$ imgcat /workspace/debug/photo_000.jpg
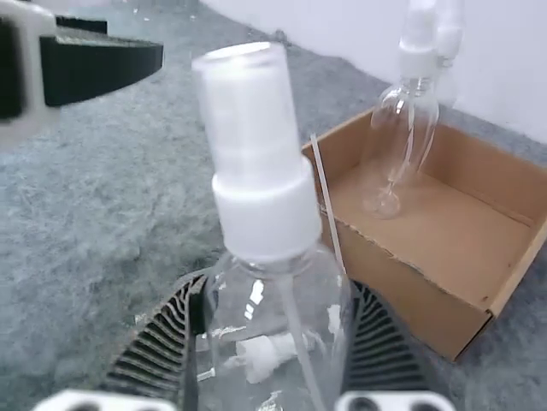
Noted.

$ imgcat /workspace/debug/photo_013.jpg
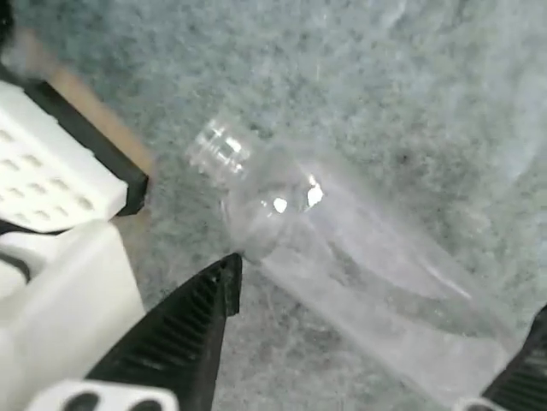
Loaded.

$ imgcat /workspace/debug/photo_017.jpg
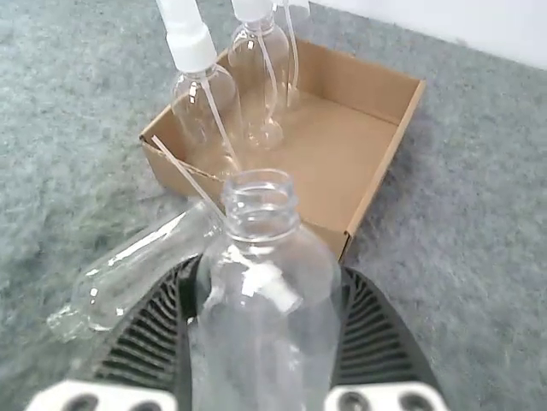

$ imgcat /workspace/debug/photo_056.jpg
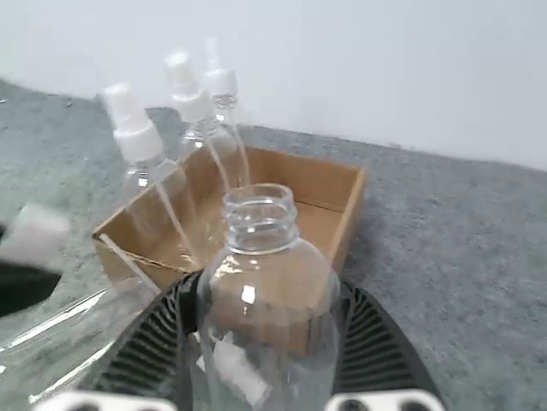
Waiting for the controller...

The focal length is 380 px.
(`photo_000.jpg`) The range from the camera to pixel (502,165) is 29.9 cm.
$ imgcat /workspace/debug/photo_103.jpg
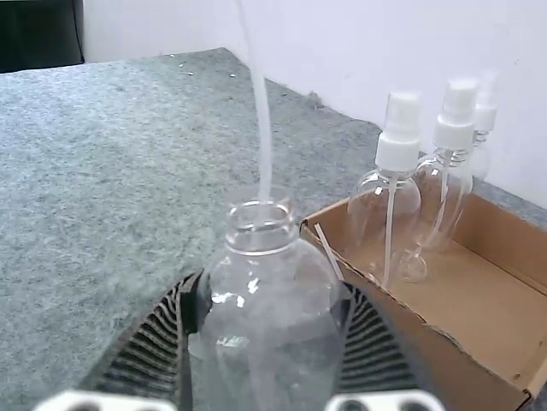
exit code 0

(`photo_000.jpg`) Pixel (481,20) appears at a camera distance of 39.3 cm.
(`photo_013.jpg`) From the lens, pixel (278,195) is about 13.3 cm away.
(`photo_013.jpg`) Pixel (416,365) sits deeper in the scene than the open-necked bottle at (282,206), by 2.5 cm.
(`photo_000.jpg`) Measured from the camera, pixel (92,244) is 26.4 cm away.
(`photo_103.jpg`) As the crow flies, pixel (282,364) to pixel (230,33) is 69.1 cm.
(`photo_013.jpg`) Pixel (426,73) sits 12.0 cm from the camera.
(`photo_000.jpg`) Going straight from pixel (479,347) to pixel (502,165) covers 14.4 cm.
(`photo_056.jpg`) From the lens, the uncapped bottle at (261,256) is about 10.7 cm away.
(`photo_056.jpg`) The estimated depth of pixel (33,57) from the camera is 56.9 cm.
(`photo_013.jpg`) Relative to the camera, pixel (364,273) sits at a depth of 14.1 cm.
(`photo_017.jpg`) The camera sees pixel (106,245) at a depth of 28.0 cm.
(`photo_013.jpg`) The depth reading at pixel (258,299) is 15.8 cm.
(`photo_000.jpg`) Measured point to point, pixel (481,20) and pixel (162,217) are 36.8 cm apart.
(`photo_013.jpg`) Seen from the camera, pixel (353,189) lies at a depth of 13.8 cm.
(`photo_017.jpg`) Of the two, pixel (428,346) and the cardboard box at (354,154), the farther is the cardboard box at (354,154).
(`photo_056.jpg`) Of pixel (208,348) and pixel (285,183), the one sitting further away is pixel (285,183).
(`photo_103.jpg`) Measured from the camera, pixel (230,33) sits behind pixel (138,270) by 41.8 cm.
